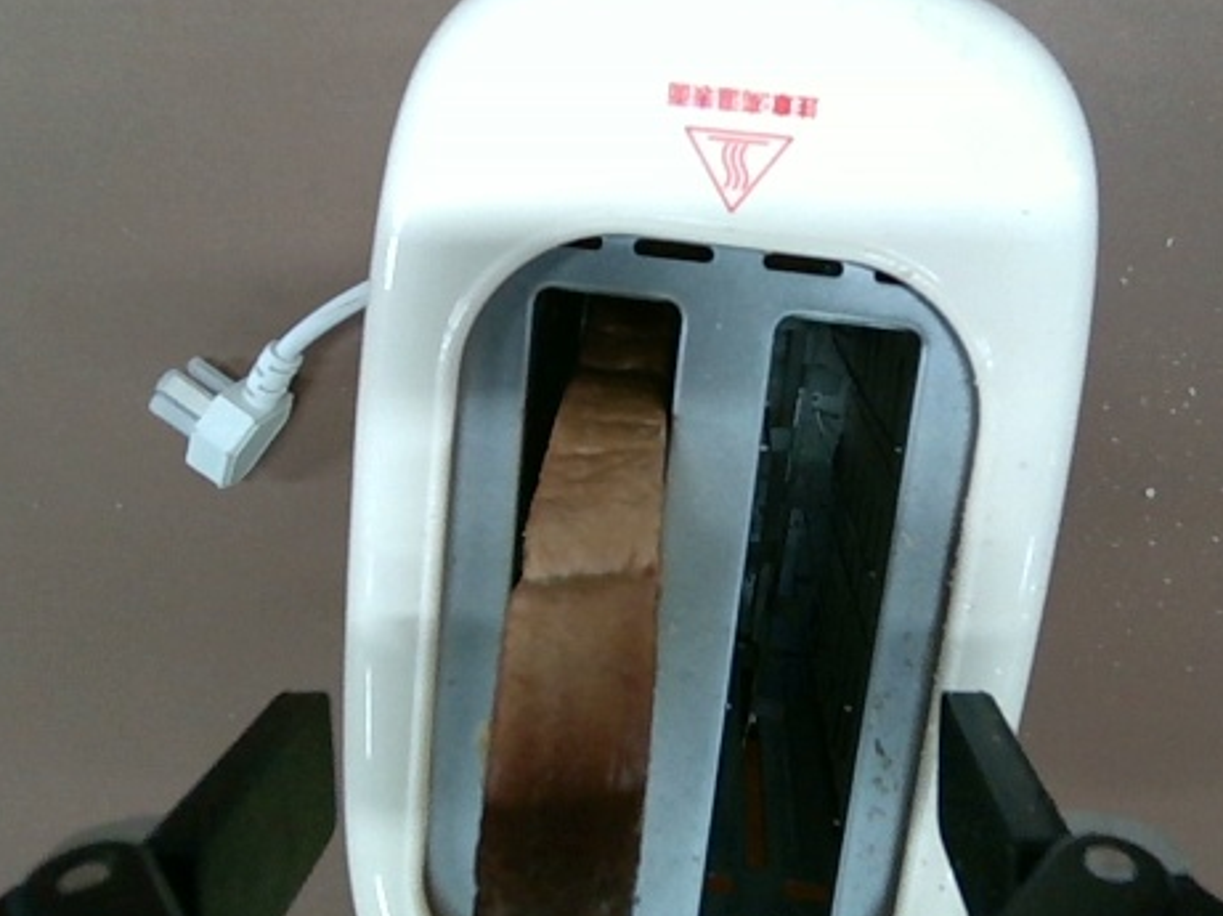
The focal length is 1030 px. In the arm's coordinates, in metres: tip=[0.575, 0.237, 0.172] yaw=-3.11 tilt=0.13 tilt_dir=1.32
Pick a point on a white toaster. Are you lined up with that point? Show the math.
White toaster: at (738, 75)
Going straight down, the gripper lands at: (650, 644)
Offset right in the picture ~ 0.017 m
Offset up in the picture ~ 0.100 m
Picture right, in the arm's axes = (cos(yaw), sin(yaw)) = (cos(-3.11), sin(-3.11)) = (-1.000, -0.032)
Picture up, in the arm's axes = (-sin(yaw), cos(yaw)) = (0.032, -1.000)
Move = offset right * picture right + offset up * picture up = 0.017 * (-1.000, -0.032) + 0.100 * (0.032, -1.000) = (-0.014, -0.101) m
Goal = tip + move = (0.575, 0.237) + (-0.014, -0.101) = (0.561, 0.136) m
Distance to move = sqrt((-0.014)**2 + (-0.101)**2) = 0.102 m
Lined up (within 0.02 m)? 0.102 >= 0.02, so no
